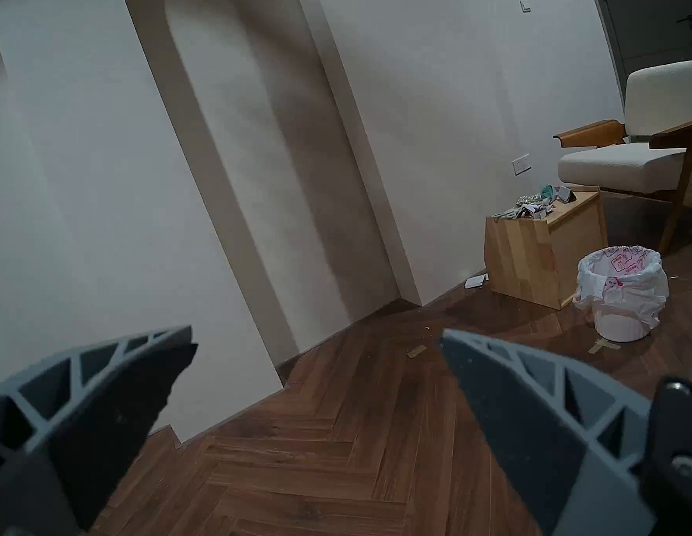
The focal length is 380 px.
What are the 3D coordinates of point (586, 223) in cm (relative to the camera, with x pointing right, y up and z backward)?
(100.2, 17.2, -153.7)

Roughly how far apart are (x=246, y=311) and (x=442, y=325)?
862 mm

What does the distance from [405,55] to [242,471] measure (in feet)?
6.180

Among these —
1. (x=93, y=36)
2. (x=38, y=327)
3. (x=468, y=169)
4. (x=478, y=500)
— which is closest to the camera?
(x=478, y=500)

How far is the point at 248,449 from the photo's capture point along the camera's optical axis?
1389 millimetres

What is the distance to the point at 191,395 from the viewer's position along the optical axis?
4.993 ft

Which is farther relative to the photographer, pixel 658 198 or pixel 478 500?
pixel 658 198

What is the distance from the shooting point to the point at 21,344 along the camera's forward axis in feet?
4.438

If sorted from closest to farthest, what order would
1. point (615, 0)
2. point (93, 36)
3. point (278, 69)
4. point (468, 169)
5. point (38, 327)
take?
point (93, 36), point (38, 327), point (278, 69), point (468, 169), point (615, 0)

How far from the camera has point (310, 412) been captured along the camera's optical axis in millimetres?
1482

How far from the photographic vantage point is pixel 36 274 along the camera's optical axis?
1.340 metres

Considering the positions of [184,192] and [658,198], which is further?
[658,198]

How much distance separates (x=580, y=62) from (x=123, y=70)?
10.240 ft

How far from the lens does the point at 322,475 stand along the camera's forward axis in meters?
1.184

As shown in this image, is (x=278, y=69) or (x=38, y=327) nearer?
(x=38, y=327)

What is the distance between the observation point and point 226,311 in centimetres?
153.3

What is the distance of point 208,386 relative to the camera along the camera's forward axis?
5.077 feet

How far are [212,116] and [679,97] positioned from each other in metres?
2.223

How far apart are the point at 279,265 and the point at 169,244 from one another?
55.4cm

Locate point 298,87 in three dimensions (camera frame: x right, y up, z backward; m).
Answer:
(-0.220, 0.851, -1.705)

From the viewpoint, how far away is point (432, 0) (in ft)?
5.705

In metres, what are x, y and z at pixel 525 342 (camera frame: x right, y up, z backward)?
(0.675, -0.287, -1.444)

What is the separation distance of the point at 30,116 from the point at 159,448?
140.1 centimetres
